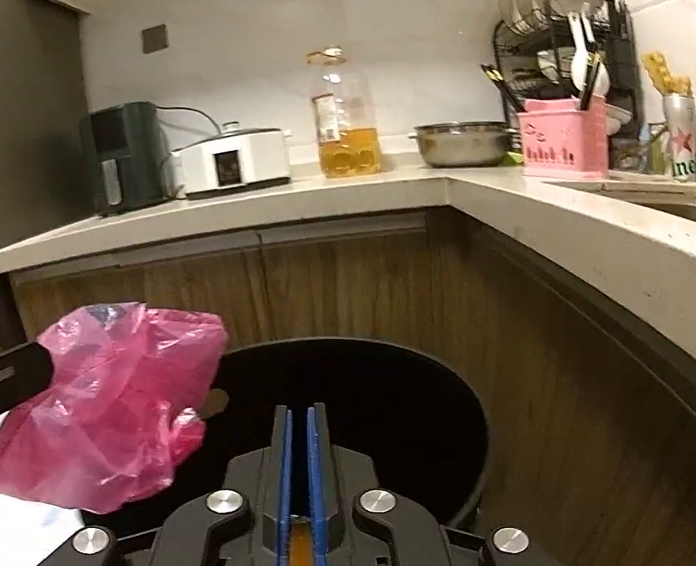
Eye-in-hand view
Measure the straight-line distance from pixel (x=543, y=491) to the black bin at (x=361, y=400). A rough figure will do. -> approximately 27 cm
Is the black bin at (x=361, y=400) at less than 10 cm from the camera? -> no
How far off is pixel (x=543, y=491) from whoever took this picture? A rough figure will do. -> approximately 41 cm
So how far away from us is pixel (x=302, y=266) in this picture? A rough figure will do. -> approximately 75 cm
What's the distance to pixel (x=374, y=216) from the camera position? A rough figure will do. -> approximately 73 cm
